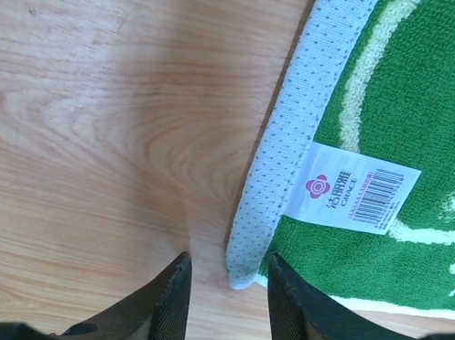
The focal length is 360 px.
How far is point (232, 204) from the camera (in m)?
0.139
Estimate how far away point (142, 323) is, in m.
0.078
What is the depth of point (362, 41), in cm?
10.9
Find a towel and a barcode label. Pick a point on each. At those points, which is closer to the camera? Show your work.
Towel: at (401, 79), depth ≈ 11.8 cm
Barcode label: at (384, 184), depth ≈ 13.8 cm
Depths: 11.8 < 13.8
Closer to the camera: towel
